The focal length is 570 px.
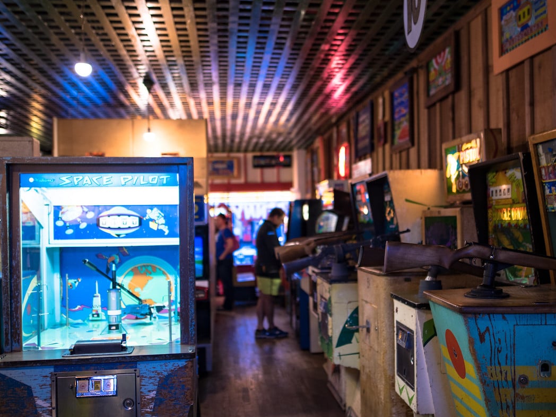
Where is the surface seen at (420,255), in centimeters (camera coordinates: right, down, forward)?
(64, 21, 249)

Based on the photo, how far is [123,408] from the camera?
2.55 meters

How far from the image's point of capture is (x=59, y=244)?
3011 mm

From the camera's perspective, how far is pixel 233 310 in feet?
31.0

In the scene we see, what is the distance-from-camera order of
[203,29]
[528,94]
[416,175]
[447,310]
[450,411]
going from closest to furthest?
[447,310]
[450,411]
[528,94]
[416,175]
[203,29]

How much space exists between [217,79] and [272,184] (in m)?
7.10

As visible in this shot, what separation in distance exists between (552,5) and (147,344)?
275cm

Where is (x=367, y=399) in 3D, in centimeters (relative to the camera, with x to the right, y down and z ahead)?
(53, 113, 331)

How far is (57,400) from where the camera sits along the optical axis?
2.56 metres

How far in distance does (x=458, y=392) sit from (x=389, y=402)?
960mm

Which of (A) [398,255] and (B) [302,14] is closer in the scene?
(A) [398,255]

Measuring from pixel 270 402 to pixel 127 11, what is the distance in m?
3.28

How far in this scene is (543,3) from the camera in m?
3.12

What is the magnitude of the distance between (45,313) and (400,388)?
1.83 meters

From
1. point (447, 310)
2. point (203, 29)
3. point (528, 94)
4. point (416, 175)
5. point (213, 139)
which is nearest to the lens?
point (447, 310)

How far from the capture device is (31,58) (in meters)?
5.96

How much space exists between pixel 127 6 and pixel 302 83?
107 inches

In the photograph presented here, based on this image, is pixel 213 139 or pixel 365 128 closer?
pixel 365 128

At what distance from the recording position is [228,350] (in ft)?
21.2

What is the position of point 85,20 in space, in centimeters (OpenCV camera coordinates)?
(-154, -151, 478)

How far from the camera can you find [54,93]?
7.52 meters

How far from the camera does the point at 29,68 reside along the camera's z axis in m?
6.32

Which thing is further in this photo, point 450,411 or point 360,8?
point 360,8
